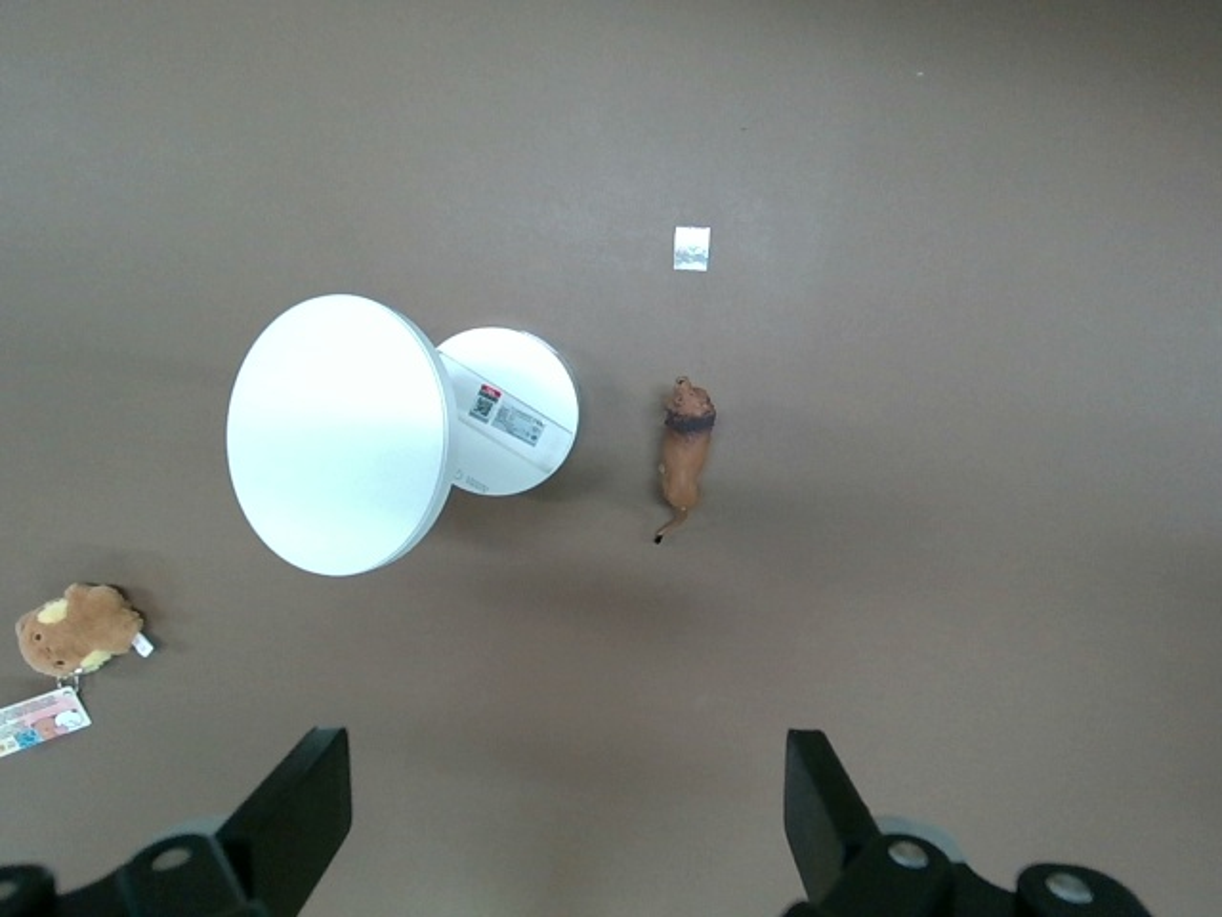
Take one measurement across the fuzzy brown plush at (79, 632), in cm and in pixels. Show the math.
True span ≈ 5.8 cm
Edges: (59, 600), (100, 666)
Span in the image = √((100 - 59)² + (666 - 600)²) = 78 px
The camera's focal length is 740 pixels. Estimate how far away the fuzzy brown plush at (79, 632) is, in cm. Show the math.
Distance from the camera = focal length · true span / span in the image = 740 · 5.8 / 78 = 55.0 cm
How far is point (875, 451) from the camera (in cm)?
54.7
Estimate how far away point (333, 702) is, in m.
0.587
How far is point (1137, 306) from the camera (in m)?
0.526
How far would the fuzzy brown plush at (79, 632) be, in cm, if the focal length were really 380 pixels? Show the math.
Distance from the camera = focal length · true span / span in the image = 380 · 5.8 / 78 = 28.3 cm
